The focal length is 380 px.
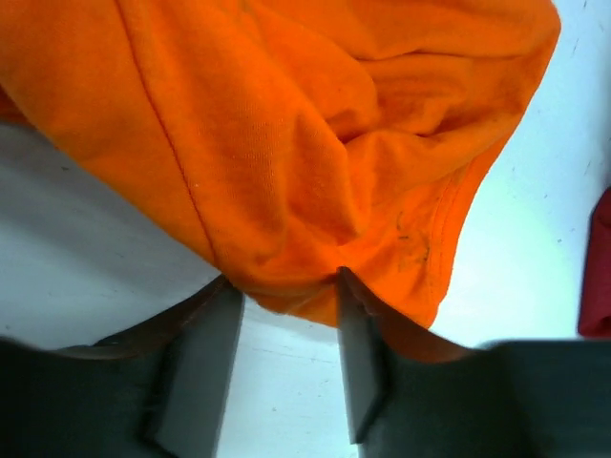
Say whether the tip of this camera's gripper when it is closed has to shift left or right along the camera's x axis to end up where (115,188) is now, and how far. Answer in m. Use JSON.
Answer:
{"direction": "left", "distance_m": 0.054}

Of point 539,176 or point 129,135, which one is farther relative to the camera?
point 539,176

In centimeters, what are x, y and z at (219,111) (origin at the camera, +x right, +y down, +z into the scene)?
(-2.8, -4.1, 12.2)

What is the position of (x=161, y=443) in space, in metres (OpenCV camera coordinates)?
(-0.028, 0.041, 0.072)

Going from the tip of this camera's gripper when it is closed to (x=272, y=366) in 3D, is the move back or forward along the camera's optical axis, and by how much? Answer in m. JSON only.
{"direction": "forward", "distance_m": 0.047}

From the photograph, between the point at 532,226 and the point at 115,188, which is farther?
the point at 532,226

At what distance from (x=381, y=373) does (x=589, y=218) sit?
370 mm

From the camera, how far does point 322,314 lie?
167 millimetres

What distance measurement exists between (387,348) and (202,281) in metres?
0.114

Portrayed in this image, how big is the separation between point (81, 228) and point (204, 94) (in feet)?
0.232

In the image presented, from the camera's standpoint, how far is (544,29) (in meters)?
0.205

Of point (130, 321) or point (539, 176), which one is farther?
point (539, 176)

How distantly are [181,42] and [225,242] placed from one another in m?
0.065

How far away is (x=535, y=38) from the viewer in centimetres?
20.5

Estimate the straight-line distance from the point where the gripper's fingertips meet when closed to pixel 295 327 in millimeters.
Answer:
60

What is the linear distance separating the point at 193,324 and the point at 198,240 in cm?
4.6

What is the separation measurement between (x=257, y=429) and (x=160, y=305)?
9.1 cm

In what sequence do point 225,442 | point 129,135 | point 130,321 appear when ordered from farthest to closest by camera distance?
point 225,442, point 130,321, point 129,135

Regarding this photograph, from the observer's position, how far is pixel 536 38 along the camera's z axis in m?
0.206

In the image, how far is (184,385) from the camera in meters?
0.079

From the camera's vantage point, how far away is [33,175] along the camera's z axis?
0.426 feet

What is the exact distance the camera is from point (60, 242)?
138mm

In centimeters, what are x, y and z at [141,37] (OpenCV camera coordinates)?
(-4.9, -5.9, 11.0)

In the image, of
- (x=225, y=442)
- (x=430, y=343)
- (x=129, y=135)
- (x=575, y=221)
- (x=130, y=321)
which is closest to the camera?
(x=430, y=343)

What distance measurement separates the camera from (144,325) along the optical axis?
0.089 meters

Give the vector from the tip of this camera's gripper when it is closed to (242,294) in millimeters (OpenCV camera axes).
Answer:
(-20, 8, 5)

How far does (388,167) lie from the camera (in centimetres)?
16.9
